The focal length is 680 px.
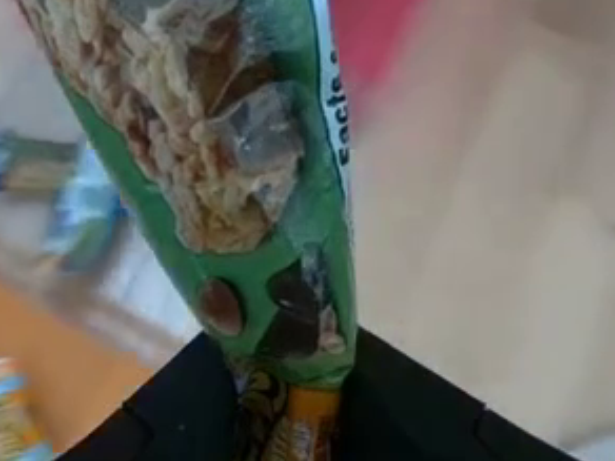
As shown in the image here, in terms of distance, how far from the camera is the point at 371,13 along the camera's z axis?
0.448m

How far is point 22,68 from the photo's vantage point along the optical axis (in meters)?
0.413

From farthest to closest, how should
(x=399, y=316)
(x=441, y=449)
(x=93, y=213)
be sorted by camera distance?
(x=399, y=316) → (x=93, y=213) → (x=441, y=449)

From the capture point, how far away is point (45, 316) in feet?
1.239

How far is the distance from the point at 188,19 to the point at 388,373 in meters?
0.047

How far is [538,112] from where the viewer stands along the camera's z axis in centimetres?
45.4

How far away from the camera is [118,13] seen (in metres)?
0.066

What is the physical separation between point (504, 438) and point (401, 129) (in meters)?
0.383

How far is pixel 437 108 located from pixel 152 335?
0.744 ft

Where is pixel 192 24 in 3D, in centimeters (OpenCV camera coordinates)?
(-1.2, -2.1, 6.7)

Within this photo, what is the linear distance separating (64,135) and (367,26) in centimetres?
20.4

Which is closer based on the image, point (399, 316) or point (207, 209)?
point (207, 209)

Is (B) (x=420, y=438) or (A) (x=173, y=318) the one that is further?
(A) (x=173, y=318)

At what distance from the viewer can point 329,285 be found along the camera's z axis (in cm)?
7.9

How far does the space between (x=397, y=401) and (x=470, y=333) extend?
0.350m

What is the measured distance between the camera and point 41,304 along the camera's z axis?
37.9 cm

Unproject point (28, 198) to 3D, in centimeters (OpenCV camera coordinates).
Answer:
(-16.8, -1.9, 39.0)

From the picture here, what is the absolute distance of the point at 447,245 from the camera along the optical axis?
427 mm

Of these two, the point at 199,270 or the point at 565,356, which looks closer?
the point at 199,270

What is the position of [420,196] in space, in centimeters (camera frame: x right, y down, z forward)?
(6.6, -2.1, 43.3)

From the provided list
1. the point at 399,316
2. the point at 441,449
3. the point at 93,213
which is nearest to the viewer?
the point at 441,449

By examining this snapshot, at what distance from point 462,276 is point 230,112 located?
1.209 ft

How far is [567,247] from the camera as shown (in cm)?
43.5
